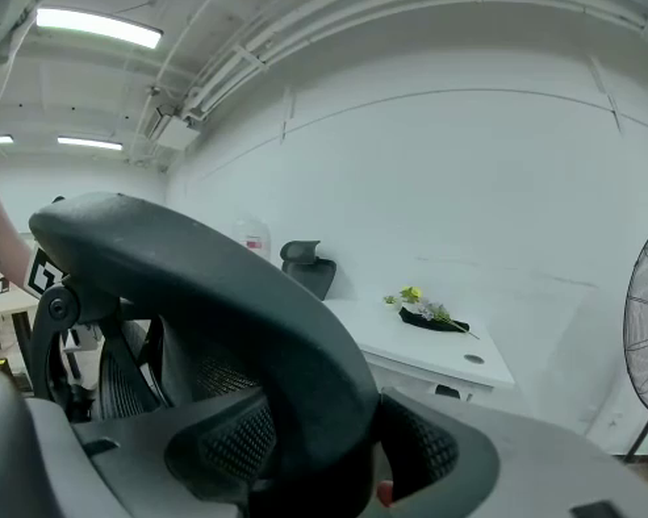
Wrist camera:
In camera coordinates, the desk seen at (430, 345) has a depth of sixty-six centimetres.
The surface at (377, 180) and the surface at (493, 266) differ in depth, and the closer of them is the surface at (493, 266).
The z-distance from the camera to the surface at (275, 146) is one hundred ninety-three centimetres.
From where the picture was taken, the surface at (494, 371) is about forty-five centimetres away.
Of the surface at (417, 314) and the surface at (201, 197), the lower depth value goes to the surface at (417, 314).
